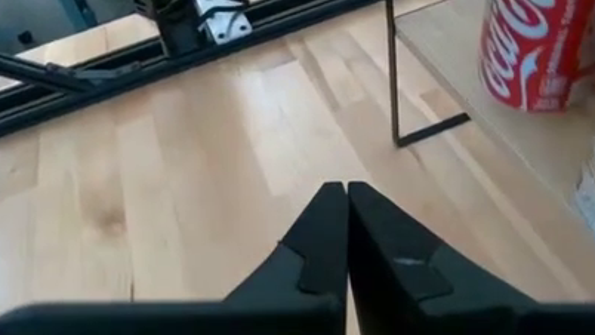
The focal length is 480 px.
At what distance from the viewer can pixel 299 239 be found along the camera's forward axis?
77 mm

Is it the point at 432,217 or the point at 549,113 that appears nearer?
the point at 549,113

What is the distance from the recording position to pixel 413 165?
1.504 feet

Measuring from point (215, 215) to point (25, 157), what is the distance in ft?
0.876

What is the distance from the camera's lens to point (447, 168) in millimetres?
449

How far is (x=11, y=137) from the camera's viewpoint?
593 millimetres

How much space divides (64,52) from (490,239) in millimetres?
626

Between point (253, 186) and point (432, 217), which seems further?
point (253, 186)

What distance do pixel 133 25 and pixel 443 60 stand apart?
0.535 meters

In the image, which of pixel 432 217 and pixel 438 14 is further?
pixel 432 217

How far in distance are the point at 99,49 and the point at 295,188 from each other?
1.335 ft

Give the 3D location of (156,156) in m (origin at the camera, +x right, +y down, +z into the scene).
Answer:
(-0.154, -0.013, 0.527)

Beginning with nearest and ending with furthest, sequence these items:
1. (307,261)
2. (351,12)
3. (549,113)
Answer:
(307,261) → (549,113) → (351,12)

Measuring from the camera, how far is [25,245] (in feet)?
1.568

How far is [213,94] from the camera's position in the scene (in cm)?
57.8

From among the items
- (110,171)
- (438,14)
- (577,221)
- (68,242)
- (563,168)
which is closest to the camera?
(577,221)

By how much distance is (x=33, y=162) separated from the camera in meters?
0.555

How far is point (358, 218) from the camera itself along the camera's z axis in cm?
8.7

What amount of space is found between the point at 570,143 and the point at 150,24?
0.613 m

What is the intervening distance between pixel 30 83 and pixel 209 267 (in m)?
0.332

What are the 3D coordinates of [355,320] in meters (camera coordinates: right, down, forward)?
(0.044, 0.115, 0.373)

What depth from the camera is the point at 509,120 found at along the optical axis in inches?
11.18

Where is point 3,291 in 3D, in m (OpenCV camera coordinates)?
(-0.269, 0.112, 0.448)
